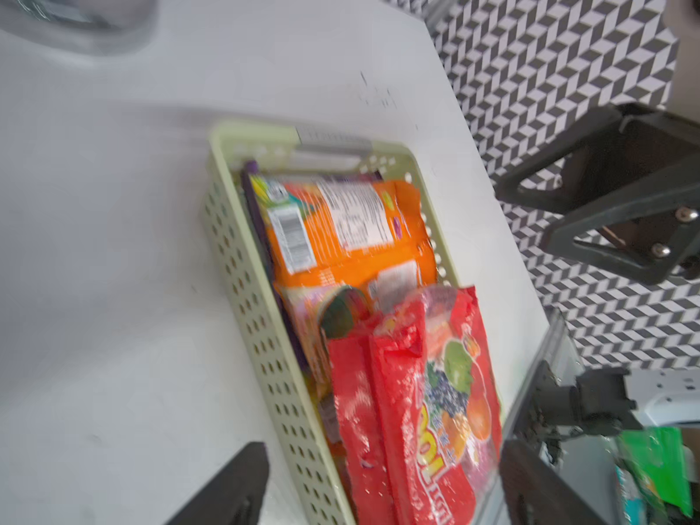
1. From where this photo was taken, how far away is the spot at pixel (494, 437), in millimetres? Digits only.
232
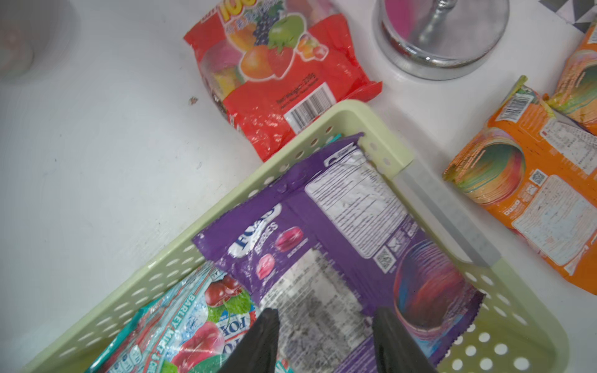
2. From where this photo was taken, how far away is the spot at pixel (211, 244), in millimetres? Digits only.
142
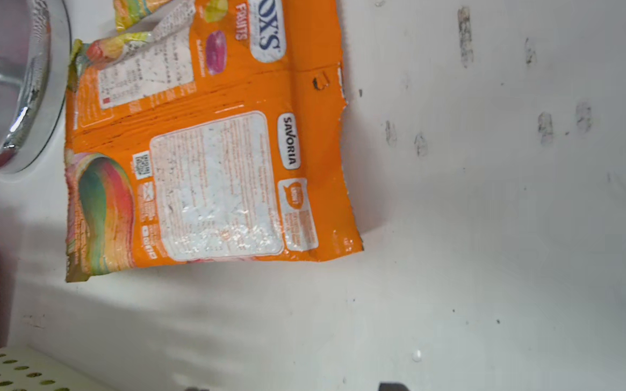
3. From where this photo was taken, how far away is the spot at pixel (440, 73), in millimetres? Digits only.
154
